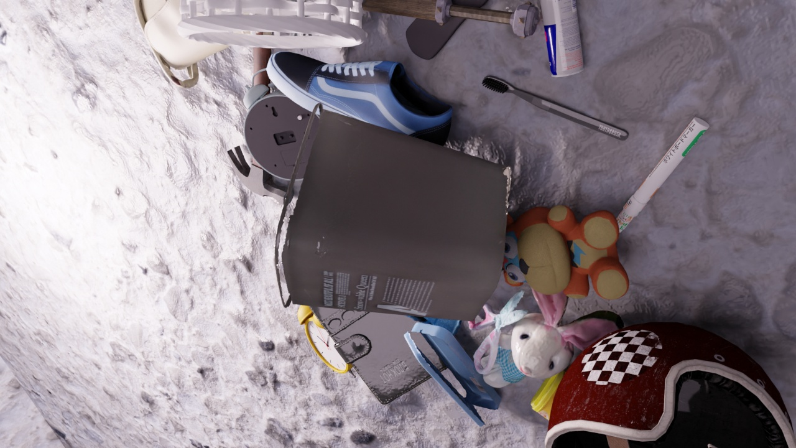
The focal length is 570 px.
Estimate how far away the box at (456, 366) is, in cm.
80.8
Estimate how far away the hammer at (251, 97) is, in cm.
81.9
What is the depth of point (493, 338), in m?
0.716
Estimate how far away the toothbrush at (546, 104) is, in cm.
61.6
